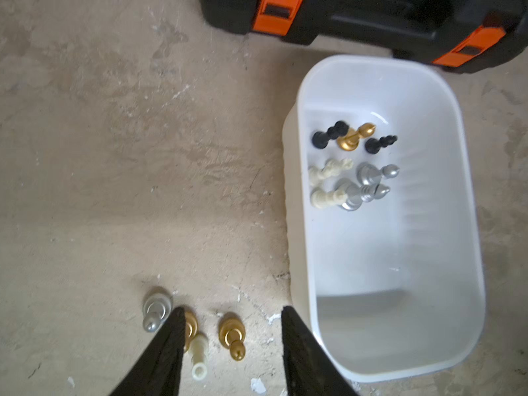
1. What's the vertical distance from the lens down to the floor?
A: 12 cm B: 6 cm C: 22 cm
C: 22 cm
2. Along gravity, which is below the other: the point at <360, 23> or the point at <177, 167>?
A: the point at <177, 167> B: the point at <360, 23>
A: the point at <177, 167>
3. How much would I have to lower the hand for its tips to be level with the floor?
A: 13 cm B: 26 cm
A: 13 cm
